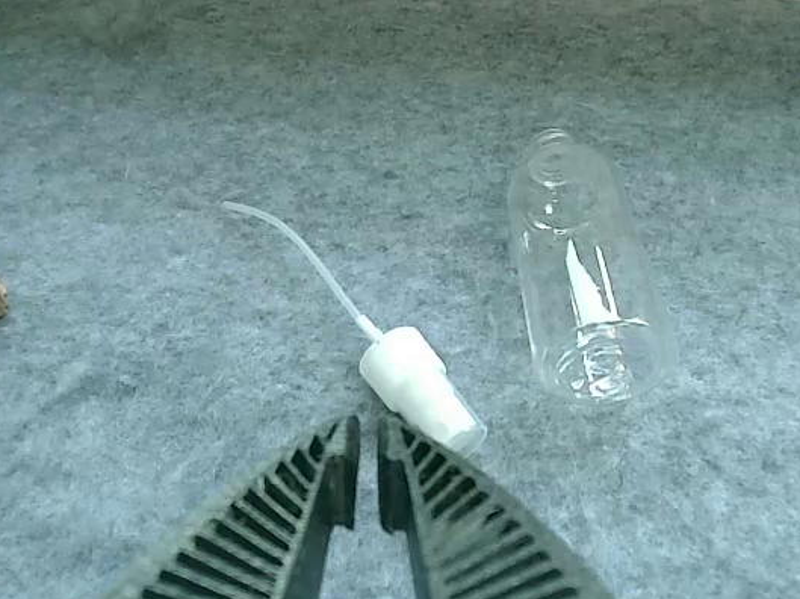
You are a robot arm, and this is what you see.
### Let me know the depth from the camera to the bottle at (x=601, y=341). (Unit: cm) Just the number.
23

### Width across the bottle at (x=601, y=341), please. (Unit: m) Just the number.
0.05

